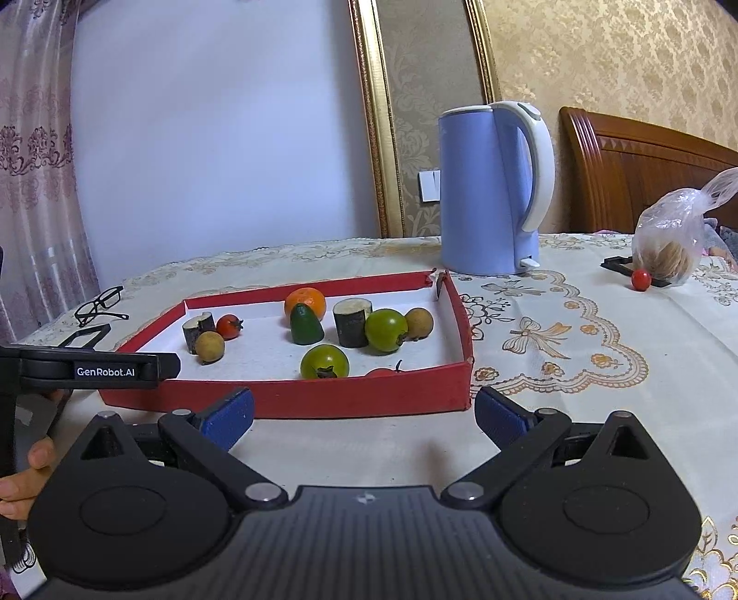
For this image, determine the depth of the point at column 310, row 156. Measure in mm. around 1014 mm
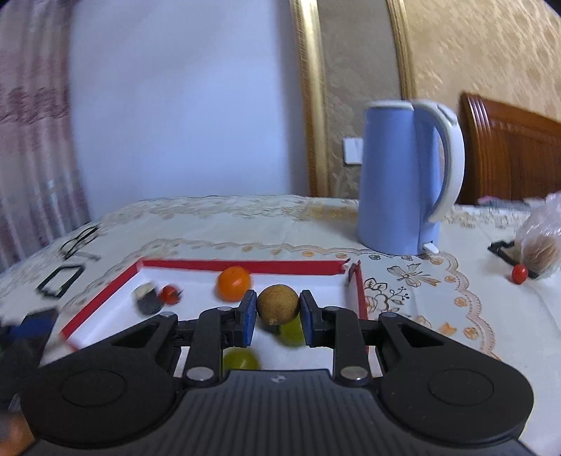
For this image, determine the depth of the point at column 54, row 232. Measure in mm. around 1020 mm
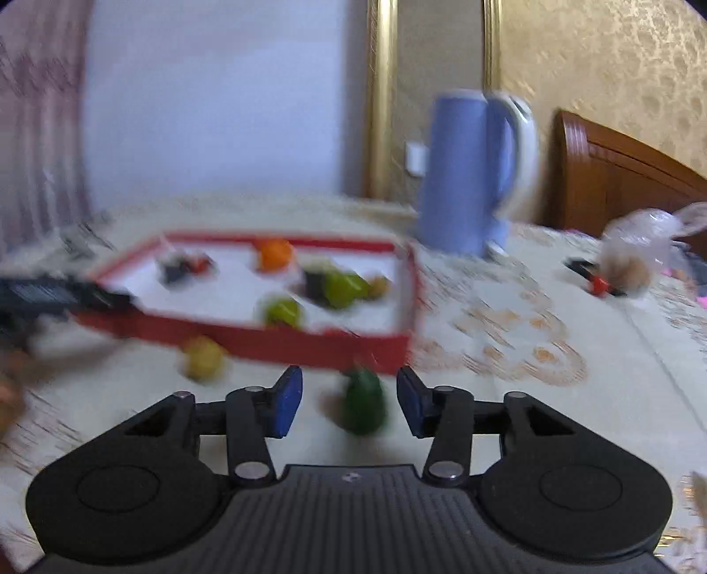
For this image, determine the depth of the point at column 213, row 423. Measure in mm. around 83 mm
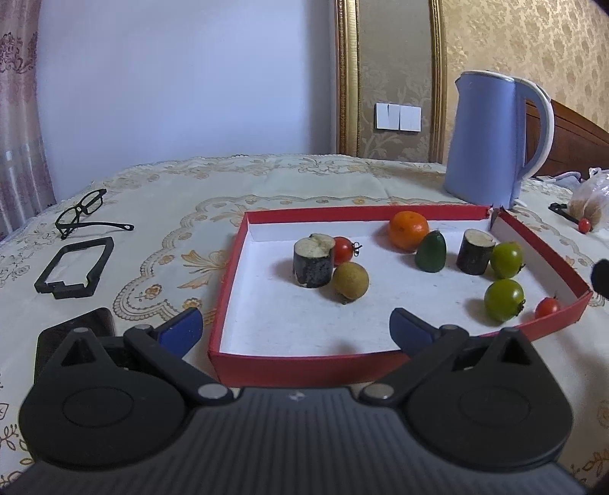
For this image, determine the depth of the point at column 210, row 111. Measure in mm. around 885 mm
